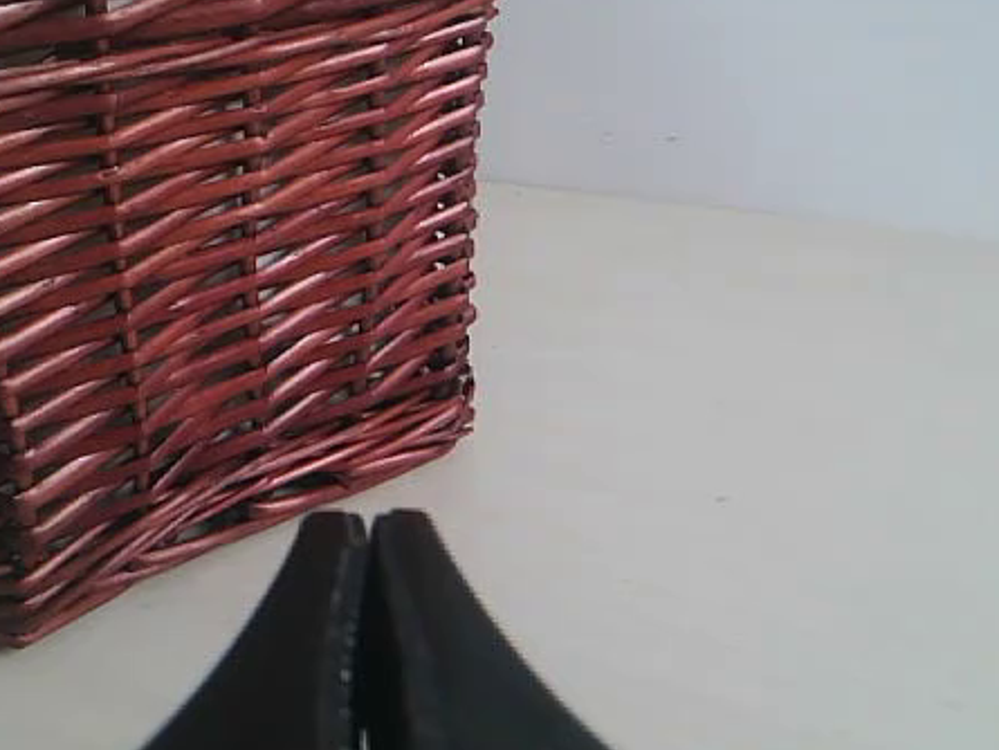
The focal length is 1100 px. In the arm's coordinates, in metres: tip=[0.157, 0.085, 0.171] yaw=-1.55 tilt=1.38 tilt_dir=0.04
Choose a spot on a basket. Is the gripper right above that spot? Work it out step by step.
Basket: pixel (122, 171)
Spot straight below the gripper: below the picture
Gap right in the picture ≈ -0.070 m
Gap up in the picture ≈ 0.200 m
Picture right, in the arm's axes = (cos(yaw), sin(yaw)) = (cos(-1.55), sin(-1.55)) = (0.021, -1.000)
Picture up, in the arm's axes = (-sin(yaw), cos(yaw)) = (1.000, 0.021)
Move = gap right · picture right + gap up · picture up = -0.070 · (0.021, -1.000) + 0.200 · (1.000, 0.021) = (0.199, 0.074) m
Target = tip + move = (0.157, 0.085) + (0.199, 0.074) = (0.356, 0.159) m
Length of the move = √(0.199² + 0.074²) = 0.212 m
Lined up (within 0.02 m)? 0.212 ≥ 0.02, so no
